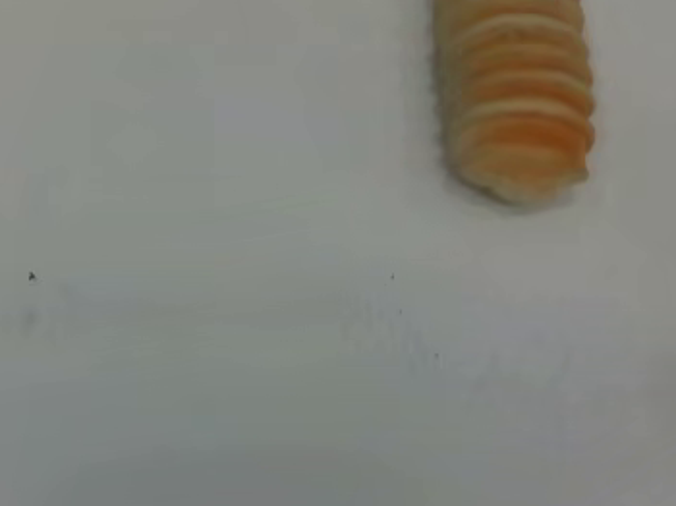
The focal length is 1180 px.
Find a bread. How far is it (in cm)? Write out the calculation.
Pixel: (512, 60)
Edges: (433, 72), (588, 53)
Apparent size = sqrt((588 - 433)^2 + (72 - 53)^2) = 156 px
True size ≈ 6.7 cm
Depth = focal length * true size / apparent size = 1180 * 6.7 / 156 = 50.7 cm
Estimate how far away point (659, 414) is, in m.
0.474
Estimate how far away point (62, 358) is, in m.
0.491
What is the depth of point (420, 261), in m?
0.508
